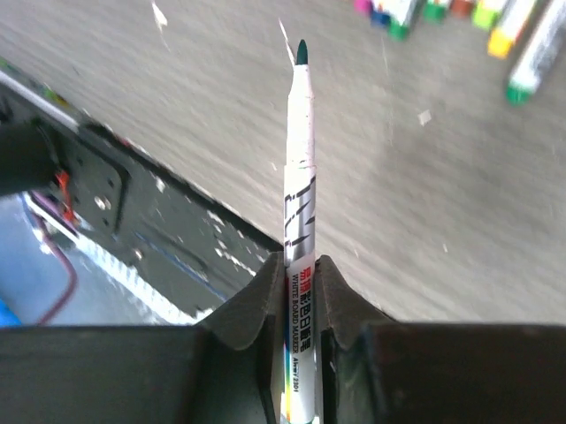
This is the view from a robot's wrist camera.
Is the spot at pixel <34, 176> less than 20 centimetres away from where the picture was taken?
No
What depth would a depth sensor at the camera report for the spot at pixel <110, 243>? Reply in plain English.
About 36.0 centimetres from the camera.
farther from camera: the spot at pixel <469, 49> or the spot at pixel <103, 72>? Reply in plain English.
The spot at pixel <103, 72> sits farther back.
